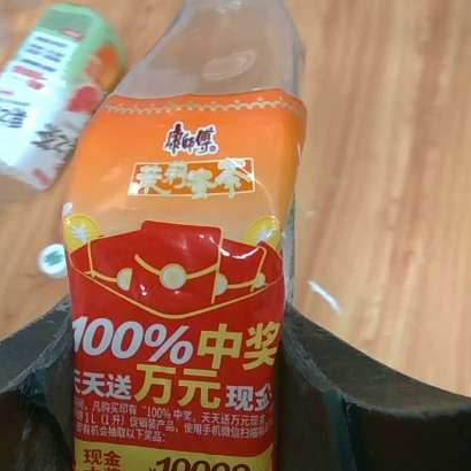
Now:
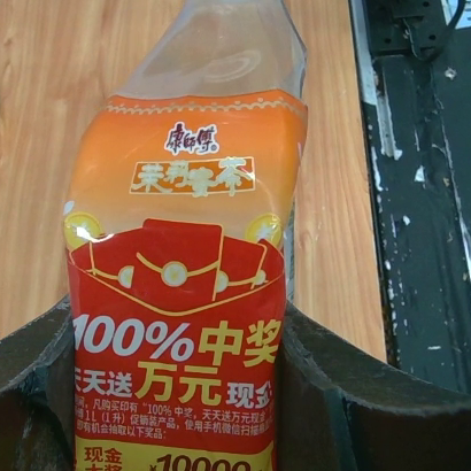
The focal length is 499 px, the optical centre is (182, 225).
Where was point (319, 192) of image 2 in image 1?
[438, 213]
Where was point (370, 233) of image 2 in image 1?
out of view
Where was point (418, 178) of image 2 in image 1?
out of view
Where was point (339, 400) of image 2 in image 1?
on the gripper
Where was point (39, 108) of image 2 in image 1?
hidden
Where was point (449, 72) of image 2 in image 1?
out of view
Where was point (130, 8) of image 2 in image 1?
out of view
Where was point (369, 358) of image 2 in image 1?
on the gripper
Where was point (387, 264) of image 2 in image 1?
out of view
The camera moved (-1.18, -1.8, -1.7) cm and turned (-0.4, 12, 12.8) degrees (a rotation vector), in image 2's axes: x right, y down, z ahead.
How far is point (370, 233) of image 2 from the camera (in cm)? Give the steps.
In image 1: out of view, so can't triangulate
Estimated depth ~ 41.3 cm
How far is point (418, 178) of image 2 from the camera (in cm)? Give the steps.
In image 1: out of view, so can't triangulate
Estimated depth ~ 42.3 cm
